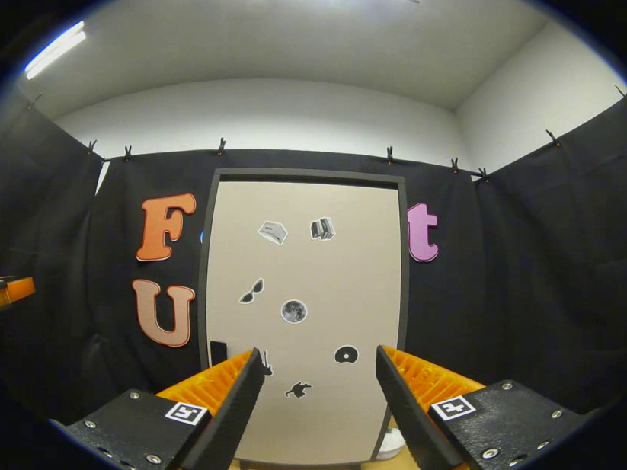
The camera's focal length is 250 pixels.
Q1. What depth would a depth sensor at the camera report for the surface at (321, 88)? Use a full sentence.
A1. Measured from the camera, the surface at (321, 88) is 1793 millimeters away.

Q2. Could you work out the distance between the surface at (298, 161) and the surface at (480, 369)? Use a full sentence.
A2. The direct distance between the surface at (298, 161) and the surface at (480, 369) works out to 1749 millimeters.

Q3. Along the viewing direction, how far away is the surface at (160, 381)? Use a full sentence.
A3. Looking through the camera, the surface at (160, 381) is about 835 millimeters away.

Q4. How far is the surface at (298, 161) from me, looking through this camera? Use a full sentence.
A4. The camera sees the surface at (298, 161) at a depth of 1237 millimeters.

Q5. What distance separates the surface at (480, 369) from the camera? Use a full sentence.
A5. Seen from the camera, the surface at (480, 369) lies at a depth of 1011 millimeters.

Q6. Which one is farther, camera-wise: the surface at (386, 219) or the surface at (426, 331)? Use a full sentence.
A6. Of the surface at (386, 219) and the surface at (426, 331), the one with the larger depth is the surface at (426, 331).

